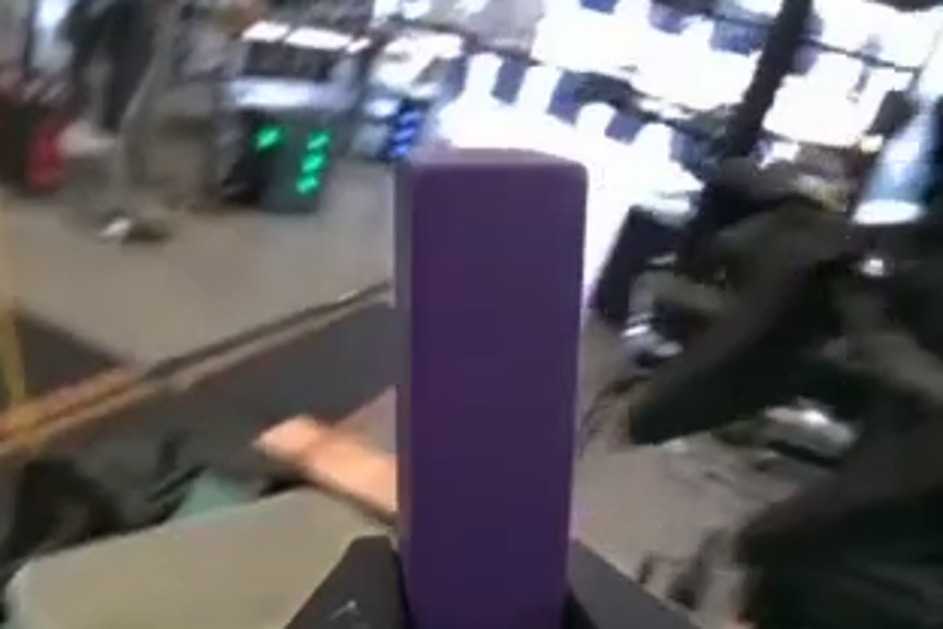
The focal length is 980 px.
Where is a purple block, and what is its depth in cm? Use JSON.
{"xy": [488, 204], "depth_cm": 8.1}
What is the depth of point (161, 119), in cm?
416.6
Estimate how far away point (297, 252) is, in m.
4.079
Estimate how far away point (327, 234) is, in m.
4.417
